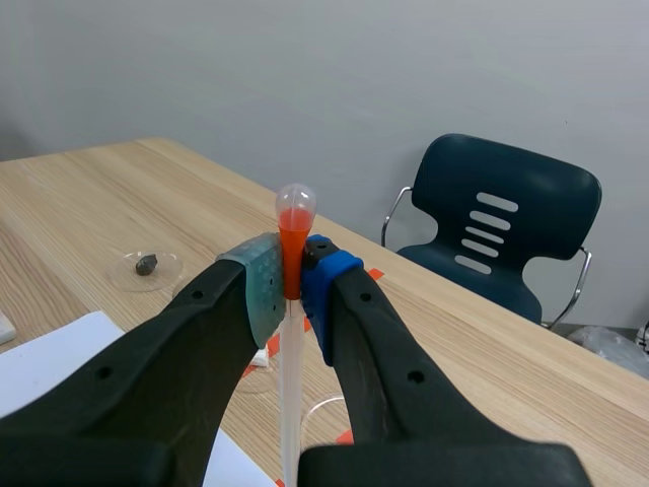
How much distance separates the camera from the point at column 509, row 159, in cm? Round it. 102 centimeters
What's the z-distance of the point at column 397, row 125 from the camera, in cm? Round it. 115 centimeters
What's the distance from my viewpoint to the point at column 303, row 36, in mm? 1016 millimeters
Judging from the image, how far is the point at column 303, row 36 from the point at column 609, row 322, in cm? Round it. 158 centimeters
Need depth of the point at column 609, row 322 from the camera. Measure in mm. 1587 millimeters
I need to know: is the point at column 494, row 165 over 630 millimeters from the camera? yes
